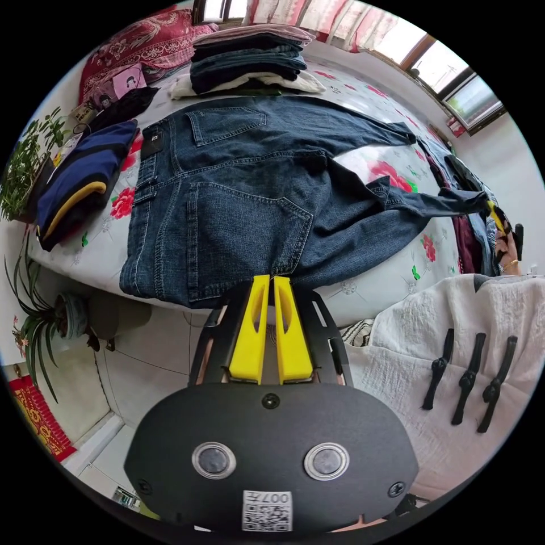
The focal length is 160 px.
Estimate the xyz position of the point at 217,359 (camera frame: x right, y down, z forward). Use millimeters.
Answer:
(-26, 37, 64)

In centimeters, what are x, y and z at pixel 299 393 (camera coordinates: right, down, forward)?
(0.9, 4.2, 4.8)

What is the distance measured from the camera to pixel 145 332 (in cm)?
95.0

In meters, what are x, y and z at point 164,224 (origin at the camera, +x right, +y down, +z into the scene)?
(-0.170, -0.080, 0.203)

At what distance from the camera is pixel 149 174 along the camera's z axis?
23.0cm

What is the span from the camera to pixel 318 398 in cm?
4.7

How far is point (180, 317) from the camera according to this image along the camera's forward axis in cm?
99.7

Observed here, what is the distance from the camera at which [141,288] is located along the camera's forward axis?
0.178 metres

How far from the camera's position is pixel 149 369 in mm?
915

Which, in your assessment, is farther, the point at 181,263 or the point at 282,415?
the point at 181,263

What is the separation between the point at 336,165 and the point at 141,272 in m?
0.372

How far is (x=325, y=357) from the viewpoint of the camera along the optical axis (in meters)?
0.067

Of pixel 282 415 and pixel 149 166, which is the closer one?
pixel 282 415

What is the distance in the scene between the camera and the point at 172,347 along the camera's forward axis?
0.971m

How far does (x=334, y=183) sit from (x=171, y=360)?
1399 millimetres

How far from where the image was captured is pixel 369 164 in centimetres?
32.4

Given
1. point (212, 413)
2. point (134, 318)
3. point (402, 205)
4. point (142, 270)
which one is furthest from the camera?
point (134, 318)

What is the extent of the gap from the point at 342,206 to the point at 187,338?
3.894 feet

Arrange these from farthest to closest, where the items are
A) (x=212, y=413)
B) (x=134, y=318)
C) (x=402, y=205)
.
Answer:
(x=134, y=318)
(x=402, y=205)
(x=212, y=413)

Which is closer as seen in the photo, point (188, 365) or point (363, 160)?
point (363, 160)

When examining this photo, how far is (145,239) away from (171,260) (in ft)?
0.245

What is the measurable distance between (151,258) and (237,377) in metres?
0.217
